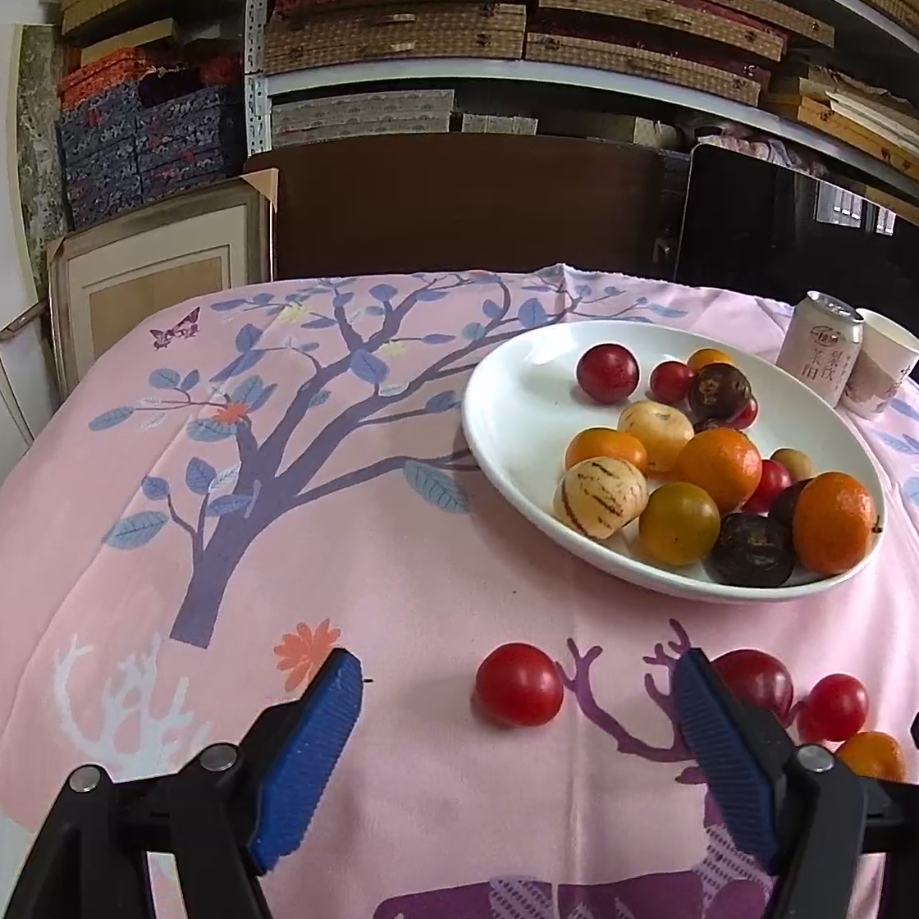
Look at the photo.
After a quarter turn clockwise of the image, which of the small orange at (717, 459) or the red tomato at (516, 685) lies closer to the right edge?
the small orange

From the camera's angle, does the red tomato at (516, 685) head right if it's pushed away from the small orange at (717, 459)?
no

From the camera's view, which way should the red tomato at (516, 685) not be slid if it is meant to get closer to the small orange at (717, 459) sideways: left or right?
left

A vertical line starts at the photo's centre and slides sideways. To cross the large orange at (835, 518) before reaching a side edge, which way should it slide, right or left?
right

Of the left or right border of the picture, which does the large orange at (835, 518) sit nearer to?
right

